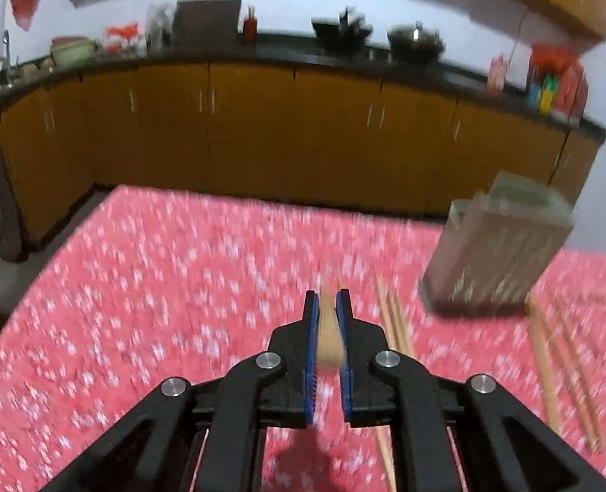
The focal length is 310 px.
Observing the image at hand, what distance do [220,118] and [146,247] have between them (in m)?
1.118

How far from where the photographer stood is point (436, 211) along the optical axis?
1563 mm

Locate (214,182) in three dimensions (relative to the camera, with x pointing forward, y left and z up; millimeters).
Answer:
(1484, 449, 313)

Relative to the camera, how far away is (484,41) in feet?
4.568

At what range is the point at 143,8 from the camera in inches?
52.39

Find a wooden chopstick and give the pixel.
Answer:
(330, 333)

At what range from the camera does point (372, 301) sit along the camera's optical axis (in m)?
0.317

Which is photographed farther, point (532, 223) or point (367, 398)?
point (532, 223)

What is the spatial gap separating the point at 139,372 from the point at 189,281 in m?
0.116

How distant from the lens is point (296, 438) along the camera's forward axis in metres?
0.198

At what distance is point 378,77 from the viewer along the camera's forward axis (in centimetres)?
114.7

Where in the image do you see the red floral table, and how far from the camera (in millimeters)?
(154, 278), 304 millimeters

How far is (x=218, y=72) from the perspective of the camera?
3.758 ft

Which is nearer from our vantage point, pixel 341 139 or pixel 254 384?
pixel 254 384

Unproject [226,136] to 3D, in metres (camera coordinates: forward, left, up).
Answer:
(1.335, 0.359, 0.497)

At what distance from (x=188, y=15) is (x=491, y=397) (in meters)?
2.031

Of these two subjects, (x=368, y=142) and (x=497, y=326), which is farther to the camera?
(x=368, y=142)

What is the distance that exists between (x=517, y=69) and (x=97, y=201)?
2.820 m

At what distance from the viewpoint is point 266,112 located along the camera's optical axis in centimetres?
126.2
